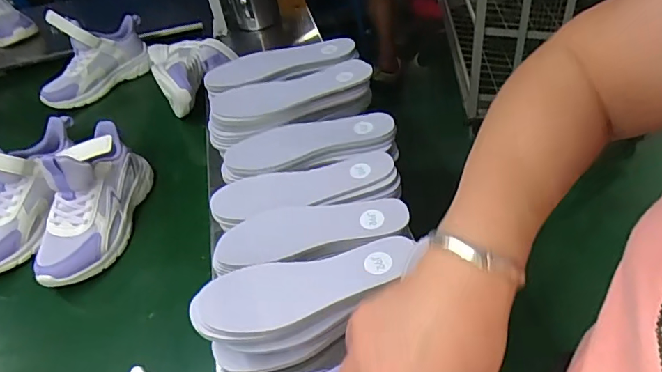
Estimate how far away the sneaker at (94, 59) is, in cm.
96.7
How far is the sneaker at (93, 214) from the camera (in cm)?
63.5
